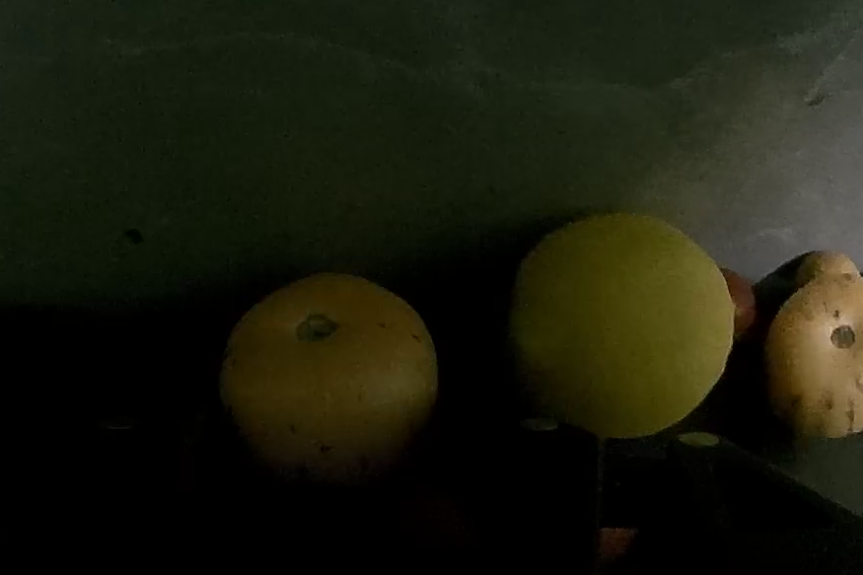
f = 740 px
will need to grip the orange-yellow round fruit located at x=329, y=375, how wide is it 4.0 centimetres
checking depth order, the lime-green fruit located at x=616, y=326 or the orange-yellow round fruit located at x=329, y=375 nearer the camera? the orange-yellow round fruit
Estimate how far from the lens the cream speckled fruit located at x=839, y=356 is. 16.6 centimetres
